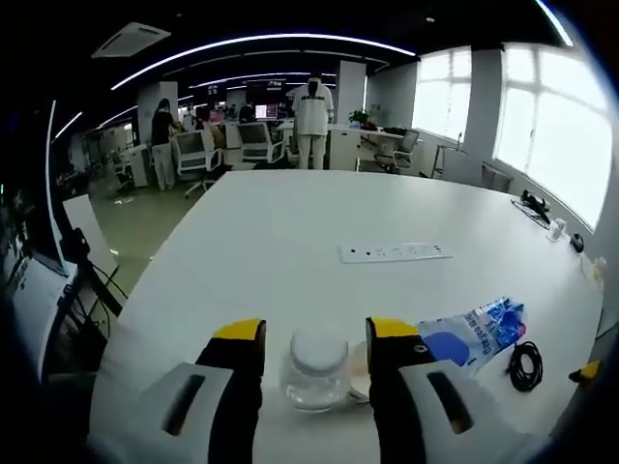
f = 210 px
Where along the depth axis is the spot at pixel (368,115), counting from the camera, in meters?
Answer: 3.1 meters
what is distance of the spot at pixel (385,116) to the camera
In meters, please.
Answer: 5.0 meters
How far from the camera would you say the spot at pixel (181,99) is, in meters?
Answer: 3.6 meters
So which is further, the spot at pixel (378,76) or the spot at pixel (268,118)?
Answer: the spot at pixel (378,76)
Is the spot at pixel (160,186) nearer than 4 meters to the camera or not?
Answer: yes
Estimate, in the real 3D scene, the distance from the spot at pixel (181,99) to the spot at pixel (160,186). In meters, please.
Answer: 3.0 meters
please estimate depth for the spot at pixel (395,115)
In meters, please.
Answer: 4.5 meters
